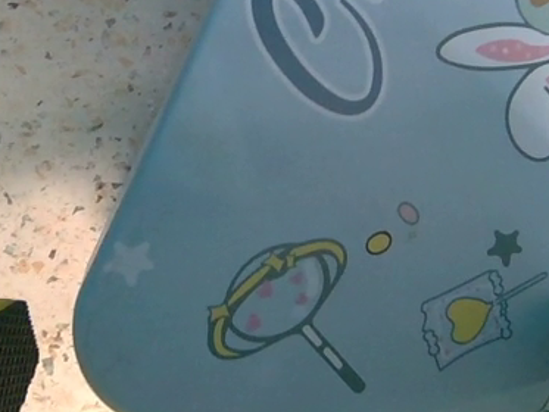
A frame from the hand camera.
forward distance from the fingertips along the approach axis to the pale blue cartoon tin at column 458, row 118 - 1.7 cm
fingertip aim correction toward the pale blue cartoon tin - right by 2.7 cm; up by 3.0 cm
